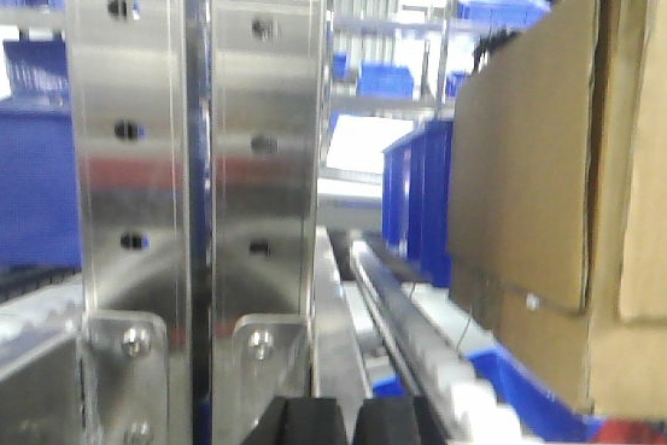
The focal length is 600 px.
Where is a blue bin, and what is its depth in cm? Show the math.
Location: (22, 181)
Edges: (24, 105), (24, 264)
Size in the image = 264 - 105 = 159 px
Actual size: about 19.5 cm
Depth = focal length * actual size / size in the image = 600 * 19.5 / 159 = 73.6 cm
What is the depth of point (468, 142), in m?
0.548
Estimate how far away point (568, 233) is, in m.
0.294
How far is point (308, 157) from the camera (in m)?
0.275
